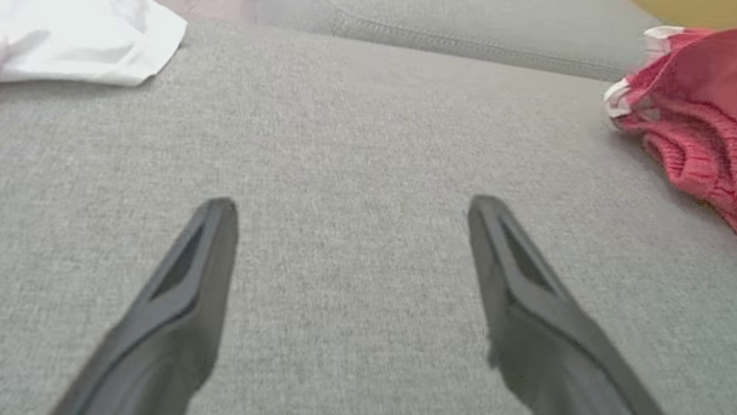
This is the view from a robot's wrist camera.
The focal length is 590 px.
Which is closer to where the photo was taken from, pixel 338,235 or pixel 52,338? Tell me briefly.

Pixel 52,338 is nearer.

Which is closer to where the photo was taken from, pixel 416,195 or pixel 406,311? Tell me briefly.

Pixel 406,311 is nearer.

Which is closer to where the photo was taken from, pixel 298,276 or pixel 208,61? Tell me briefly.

Pixel 298,276 is nearer.

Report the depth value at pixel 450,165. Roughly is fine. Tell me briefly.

About 29 cm from the camera.

